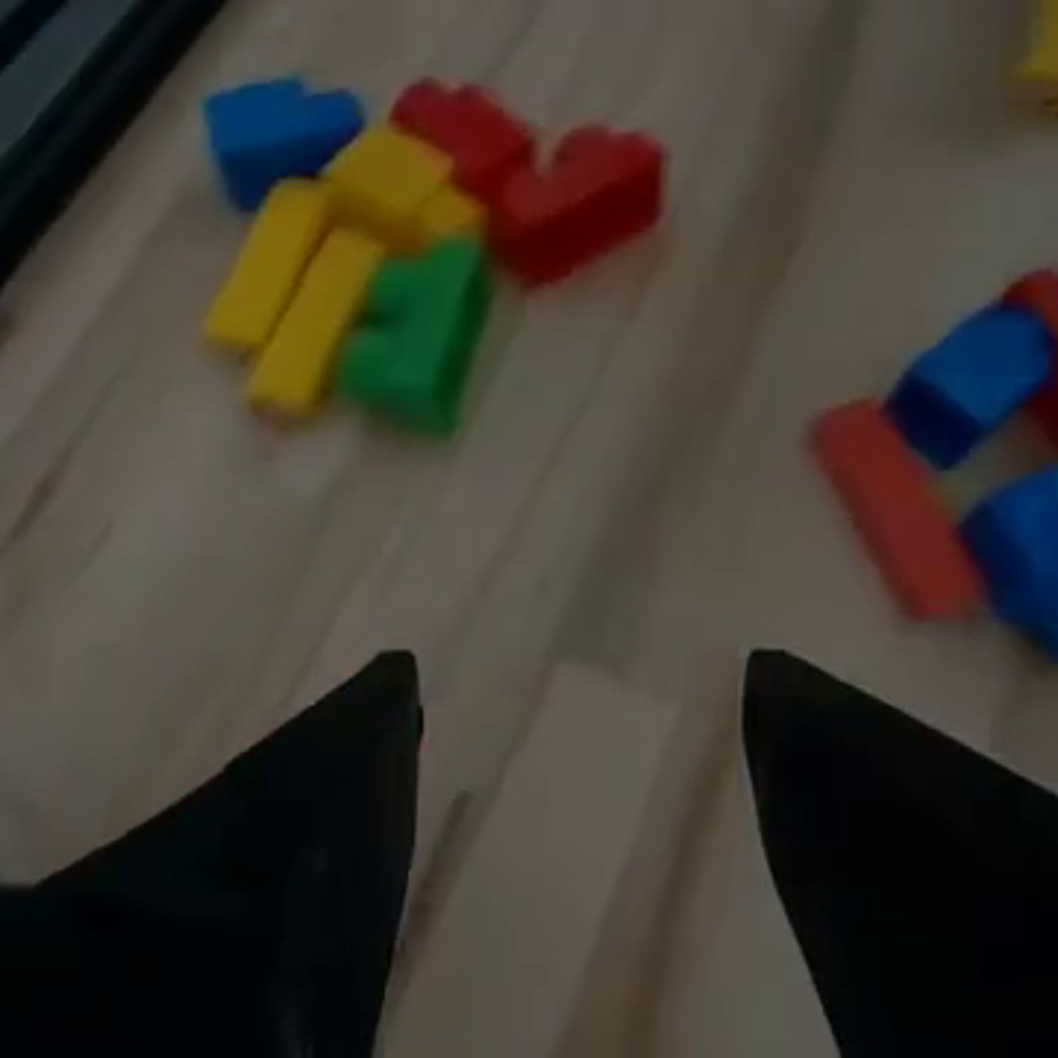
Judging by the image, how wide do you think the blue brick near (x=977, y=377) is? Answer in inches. 1.3
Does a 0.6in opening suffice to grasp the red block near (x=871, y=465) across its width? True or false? false
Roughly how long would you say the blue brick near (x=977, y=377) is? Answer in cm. 5.7
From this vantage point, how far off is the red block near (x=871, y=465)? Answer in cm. 31.8
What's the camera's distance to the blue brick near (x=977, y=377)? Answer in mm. 310
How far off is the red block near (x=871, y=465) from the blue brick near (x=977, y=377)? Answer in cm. 4.4
